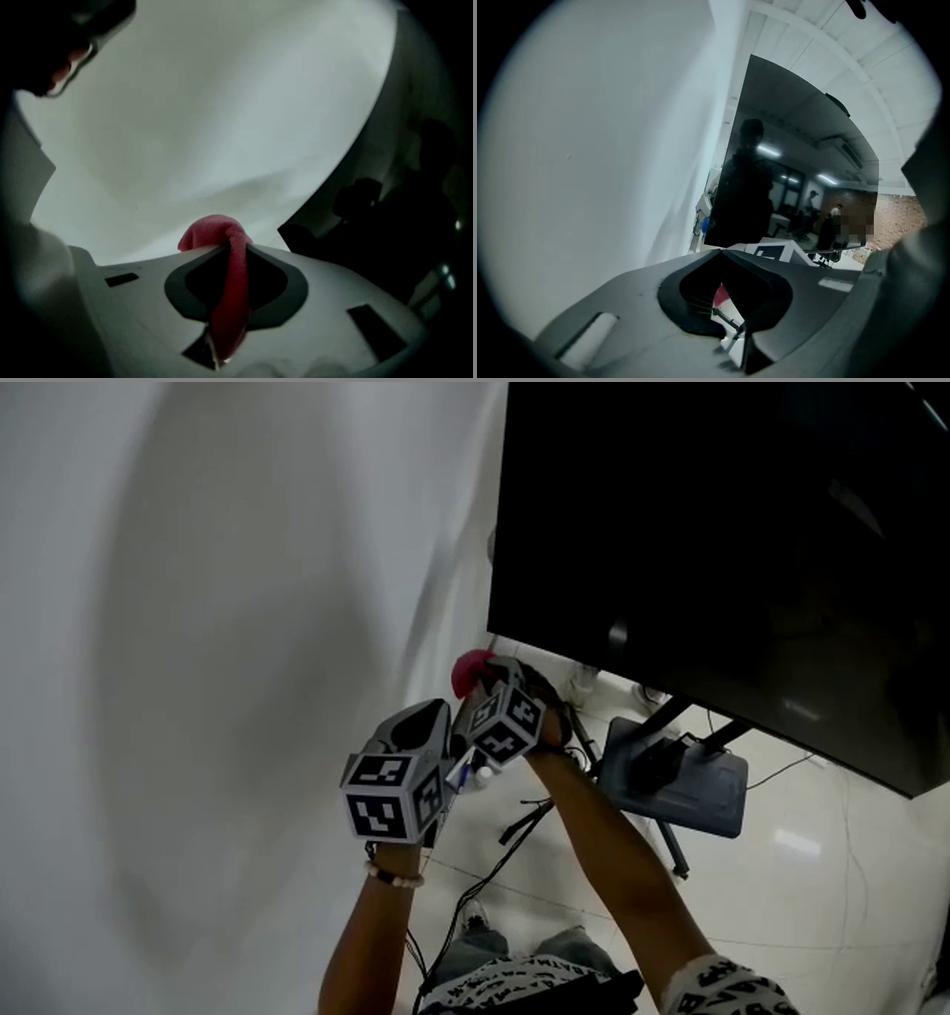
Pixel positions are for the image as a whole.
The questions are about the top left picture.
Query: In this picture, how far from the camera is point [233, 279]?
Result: 3.0 in
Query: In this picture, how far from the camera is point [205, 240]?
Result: 4.4 in
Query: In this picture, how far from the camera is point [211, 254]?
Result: 3.0 in
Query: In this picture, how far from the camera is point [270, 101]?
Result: 7.3 in
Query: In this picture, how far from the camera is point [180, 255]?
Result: 2.9 in
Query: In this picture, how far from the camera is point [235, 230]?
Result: 4.3 in
